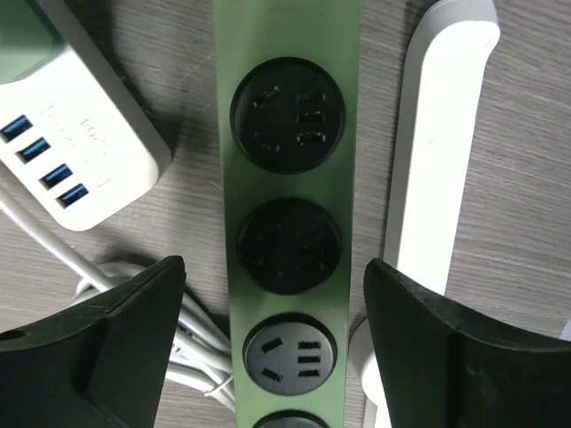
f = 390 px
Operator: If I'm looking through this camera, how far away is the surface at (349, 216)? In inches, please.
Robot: 5.4 inches
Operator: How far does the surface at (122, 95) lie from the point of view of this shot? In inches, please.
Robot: 6.1 inches
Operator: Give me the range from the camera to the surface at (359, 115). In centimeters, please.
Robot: 18.8 centimeters
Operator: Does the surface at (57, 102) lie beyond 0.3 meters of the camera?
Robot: no
